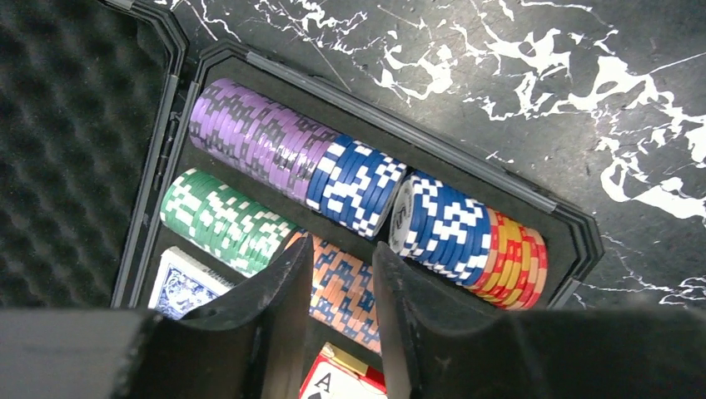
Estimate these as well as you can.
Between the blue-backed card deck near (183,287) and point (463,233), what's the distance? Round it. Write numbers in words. Sixteen centimetres
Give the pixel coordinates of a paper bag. Not in the image
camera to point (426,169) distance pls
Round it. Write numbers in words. Sixteen centimetres
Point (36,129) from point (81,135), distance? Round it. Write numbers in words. Two centimetres
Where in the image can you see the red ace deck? (341,378)
